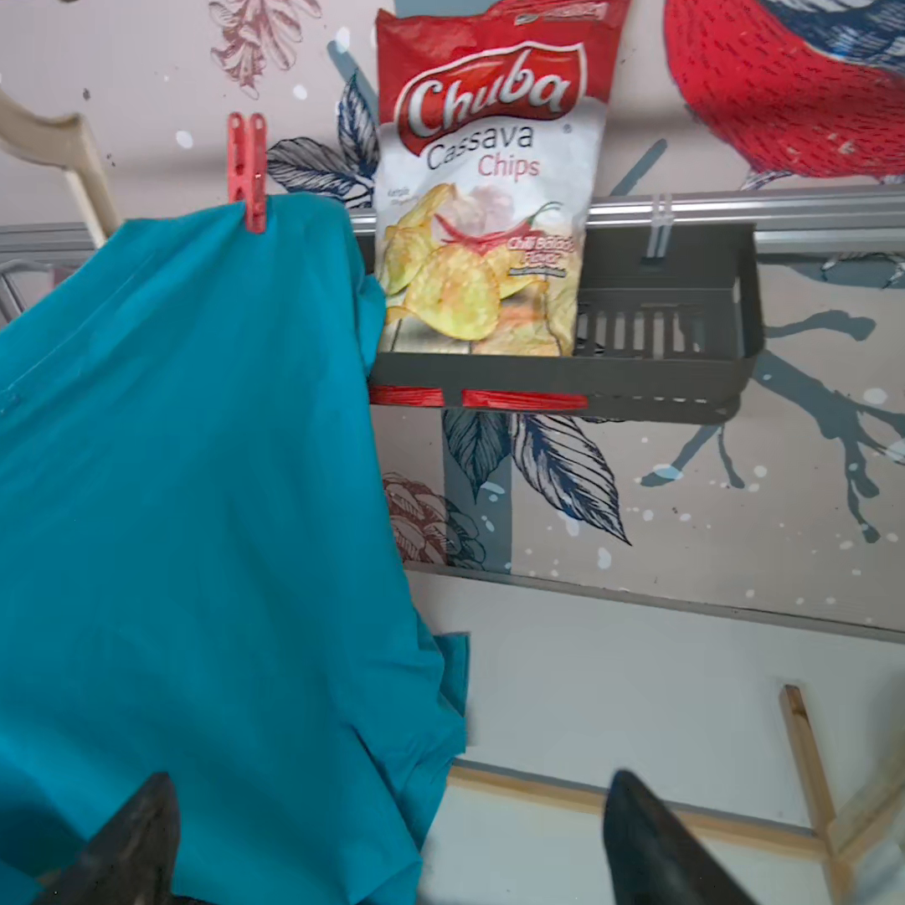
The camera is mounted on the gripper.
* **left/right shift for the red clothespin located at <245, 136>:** left: 80 mm
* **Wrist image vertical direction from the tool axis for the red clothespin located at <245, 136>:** up
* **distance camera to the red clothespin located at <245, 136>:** 311 mm
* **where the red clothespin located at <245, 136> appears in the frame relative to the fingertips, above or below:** above
